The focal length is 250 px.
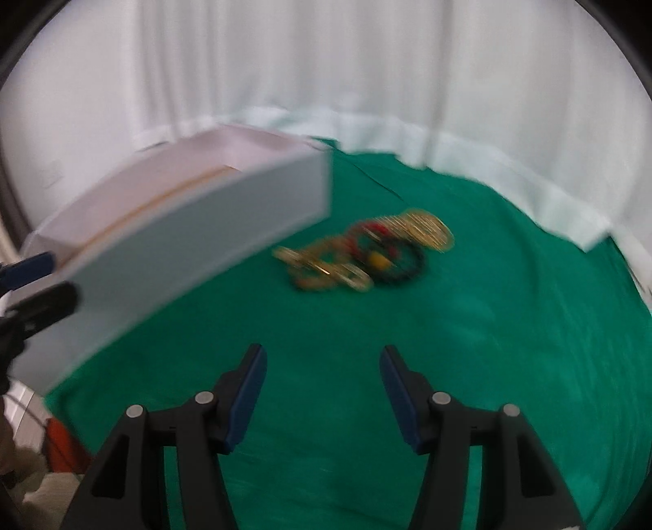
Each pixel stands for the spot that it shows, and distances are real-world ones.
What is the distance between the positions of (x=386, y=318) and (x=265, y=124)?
60.5 centimetres

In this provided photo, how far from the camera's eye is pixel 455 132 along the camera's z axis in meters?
0.361

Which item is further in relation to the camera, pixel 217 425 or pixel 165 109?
pixel 165 109

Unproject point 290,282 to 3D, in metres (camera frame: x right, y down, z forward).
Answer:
(-0.029, 0.001, 0.250)

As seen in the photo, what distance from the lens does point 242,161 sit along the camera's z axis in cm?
39.3

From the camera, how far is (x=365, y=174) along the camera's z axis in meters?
0.414

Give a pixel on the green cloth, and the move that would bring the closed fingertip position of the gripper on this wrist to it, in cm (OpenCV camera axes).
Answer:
(489, 347), offset (15.4, 2.3, 6.0)

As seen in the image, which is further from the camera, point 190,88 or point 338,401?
point 190,88

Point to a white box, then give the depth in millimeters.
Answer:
[196,228], 212 millimeters

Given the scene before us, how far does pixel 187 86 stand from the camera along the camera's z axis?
0.566 m

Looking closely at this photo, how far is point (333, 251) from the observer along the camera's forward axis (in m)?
0.275

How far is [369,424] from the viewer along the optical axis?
0.157 metres

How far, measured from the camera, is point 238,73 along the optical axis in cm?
47.9

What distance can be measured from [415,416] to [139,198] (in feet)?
1.686

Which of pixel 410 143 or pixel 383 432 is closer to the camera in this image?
pixel 383 432

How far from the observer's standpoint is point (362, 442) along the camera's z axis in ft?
0.487

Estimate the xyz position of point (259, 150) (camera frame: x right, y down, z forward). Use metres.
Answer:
(-0.091, -0.197, 0.337)

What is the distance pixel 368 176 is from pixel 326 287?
263 mm

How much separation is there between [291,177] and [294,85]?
0.418 meters
